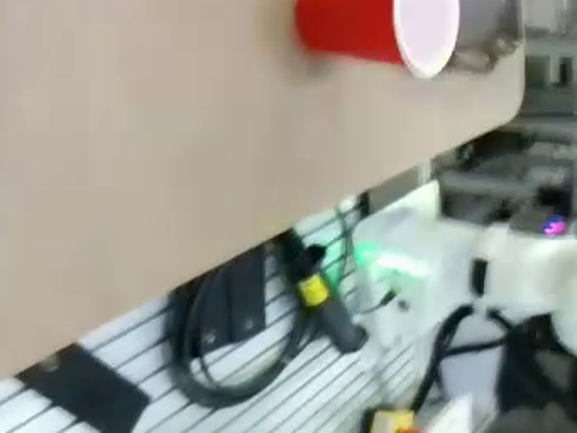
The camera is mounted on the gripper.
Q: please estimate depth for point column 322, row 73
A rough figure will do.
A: about 23in
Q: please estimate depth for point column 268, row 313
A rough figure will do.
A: about 28in
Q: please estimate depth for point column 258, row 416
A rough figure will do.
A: about 29in
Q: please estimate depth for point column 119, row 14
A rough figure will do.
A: about 16in
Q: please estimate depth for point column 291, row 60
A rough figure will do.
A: about 22in
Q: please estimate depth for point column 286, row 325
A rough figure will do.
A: about 29in
